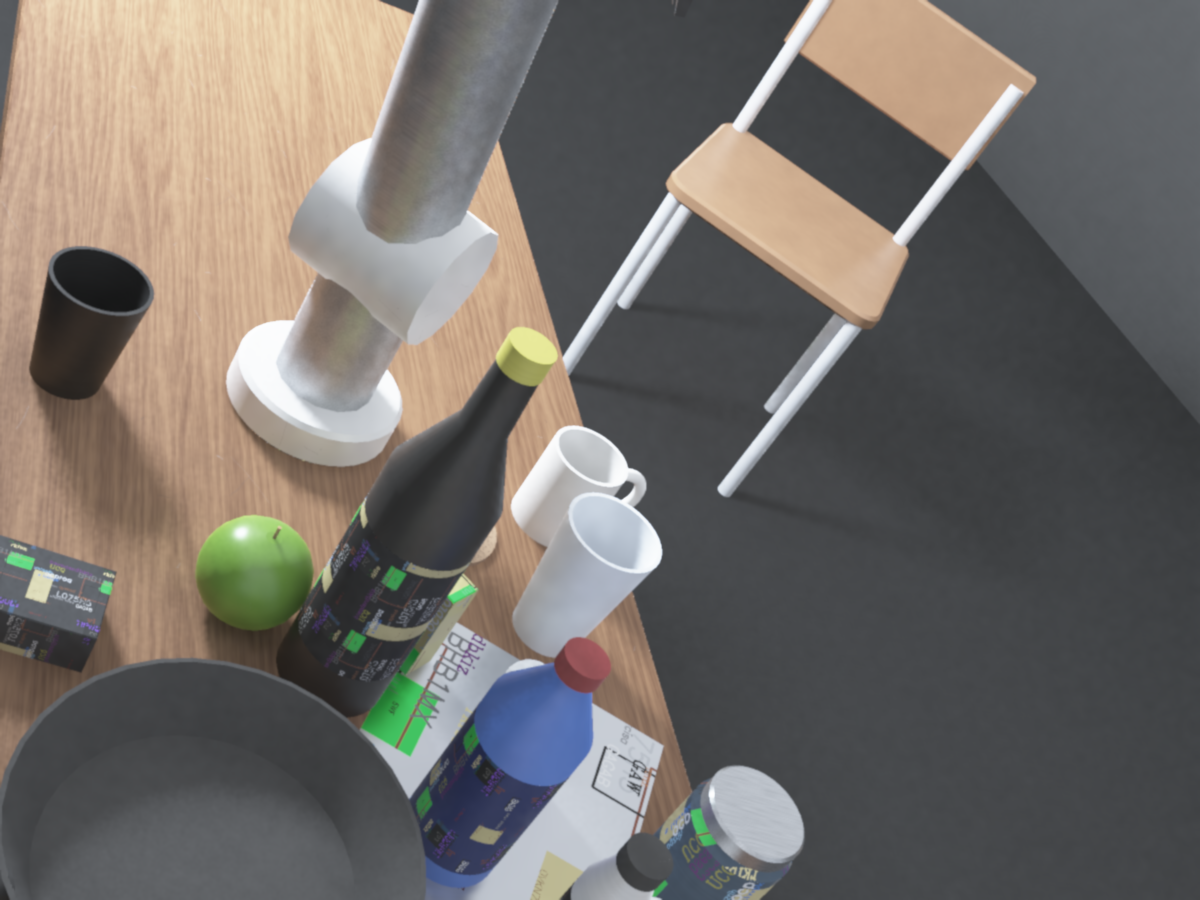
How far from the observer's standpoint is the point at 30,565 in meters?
0.87

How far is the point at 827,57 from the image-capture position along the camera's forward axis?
2.69 meters

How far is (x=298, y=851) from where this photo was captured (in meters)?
0.85

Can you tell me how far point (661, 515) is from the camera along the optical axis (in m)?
2.57

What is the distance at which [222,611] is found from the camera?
92.7 cm

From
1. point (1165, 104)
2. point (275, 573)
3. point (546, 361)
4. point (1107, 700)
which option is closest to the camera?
point (546, 361)

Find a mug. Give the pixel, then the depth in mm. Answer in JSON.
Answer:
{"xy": [565, 484], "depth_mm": 1147}

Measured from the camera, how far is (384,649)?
0.91 metres

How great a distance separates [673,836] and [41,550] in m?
0.43

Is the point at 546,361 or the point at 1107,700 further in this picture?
the point at 1107,700

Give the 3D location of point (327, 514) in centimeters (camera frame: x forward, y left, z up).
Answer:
(108.1, 20.4, -4.8)

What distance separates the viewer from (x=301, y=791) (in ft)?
2.91

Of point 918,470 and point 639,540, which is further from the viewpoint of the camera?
point 918,470

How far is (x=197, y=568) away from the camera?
3.071 feet

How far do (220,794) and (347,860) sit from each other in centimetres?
8.5

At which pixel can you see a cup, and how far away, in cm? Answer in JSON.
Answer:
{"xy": [581, 575], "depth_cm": 103.0}

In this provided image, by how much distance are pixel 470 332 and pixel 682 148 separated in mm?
2589

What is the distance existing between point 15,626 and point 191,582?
14.1cm

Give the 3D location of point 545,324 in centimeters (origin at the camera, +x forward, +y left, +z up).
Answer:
(143.3, 5.4, 12.5)
